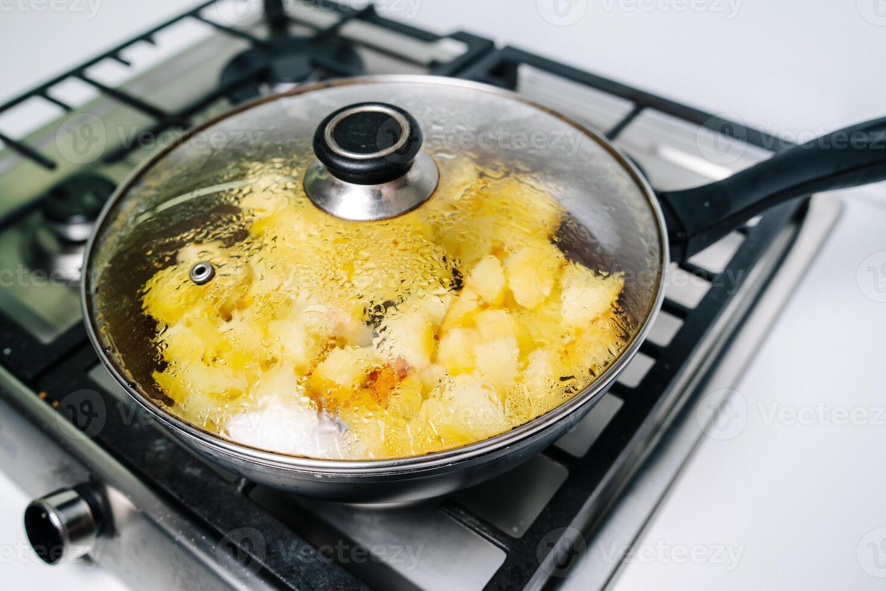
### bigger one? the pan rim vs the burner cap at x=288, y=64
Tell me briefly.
the pan rim

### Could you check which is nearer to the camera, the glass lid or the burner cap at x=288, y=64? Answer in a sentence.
The glass lid is the nearer one.

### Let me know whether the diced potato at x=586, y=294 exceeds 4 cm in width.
nope

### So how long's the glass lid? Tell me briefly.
27.4 cm end to end.

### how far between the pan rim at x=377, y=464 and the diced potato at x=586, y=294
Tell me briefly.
Straight line: 13.3 cm.

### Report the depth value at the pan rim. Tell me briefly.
Estimated at 38.6 cm.

